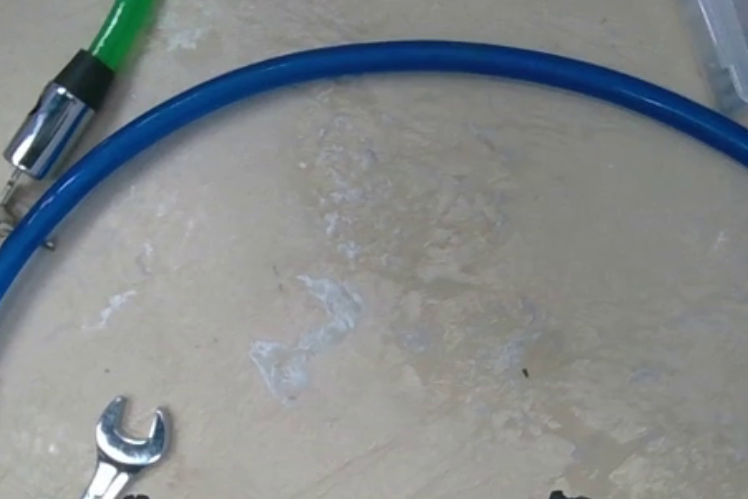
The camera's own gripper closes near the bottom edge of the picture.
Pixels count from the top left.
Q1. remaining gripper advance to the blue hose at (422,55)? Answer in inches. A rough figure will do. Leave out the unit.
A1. 9

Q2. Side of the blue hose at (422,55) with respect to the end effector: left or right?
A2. right

